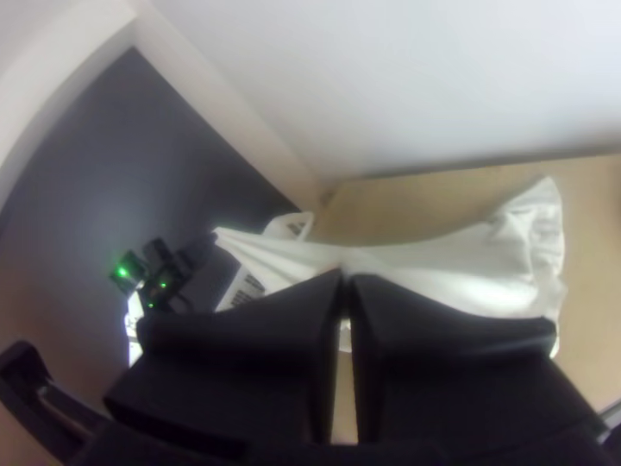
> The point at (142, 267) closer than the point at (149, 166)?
Yes
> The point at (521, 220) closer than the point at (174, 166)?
Yes
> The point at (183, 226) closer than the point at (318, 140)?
No
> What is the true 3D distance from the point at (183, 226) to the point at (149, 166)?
~40.8 centimetres
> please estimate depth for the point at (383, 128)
~90.1 centimetres
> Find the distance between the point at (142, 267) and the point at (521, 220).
~72.2 centimetres
